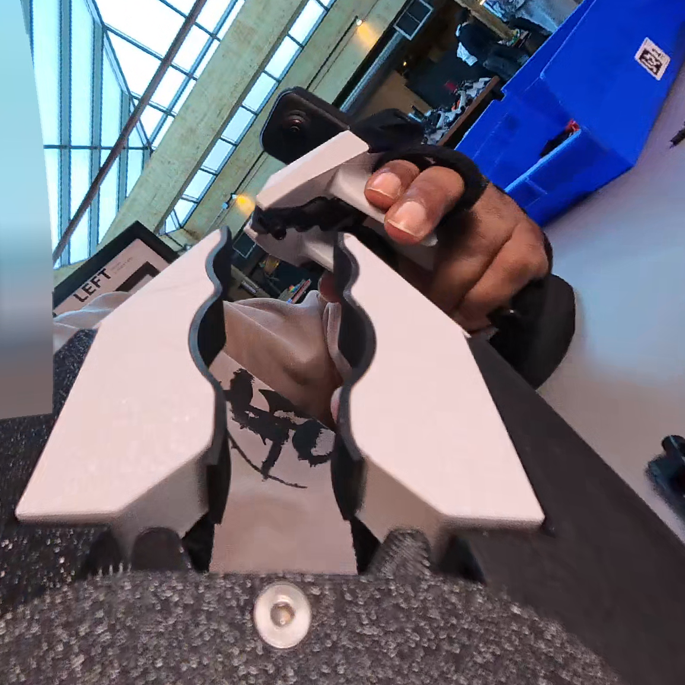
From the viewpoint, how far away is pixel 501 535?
0.223 ft

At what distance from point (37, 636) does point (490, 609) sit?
46 mm

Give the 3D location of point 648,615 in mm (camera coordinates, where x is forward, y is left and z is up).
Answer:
(63, -33, -29)

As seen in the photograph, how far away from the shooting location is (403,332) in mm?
97

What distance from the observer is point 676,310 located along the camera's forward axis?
0.239 meters

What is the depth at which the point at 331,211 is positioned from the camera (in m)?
0.215

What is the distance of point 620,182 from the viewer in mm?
387

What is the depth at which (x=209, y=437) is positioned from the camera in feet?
0.239

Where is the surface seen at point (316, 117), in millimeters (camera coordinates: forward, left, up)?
(275, 18, 140)

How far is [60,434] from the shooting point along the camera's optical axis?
71 millimetres

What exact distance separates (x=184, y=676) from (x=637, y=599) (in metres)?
0.050

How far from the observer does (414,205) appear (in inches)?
6.74

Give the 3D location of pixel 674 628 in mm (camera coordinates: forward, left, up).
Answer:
(62, -35, -30)

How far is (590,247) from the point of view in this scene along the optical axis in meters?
0.355
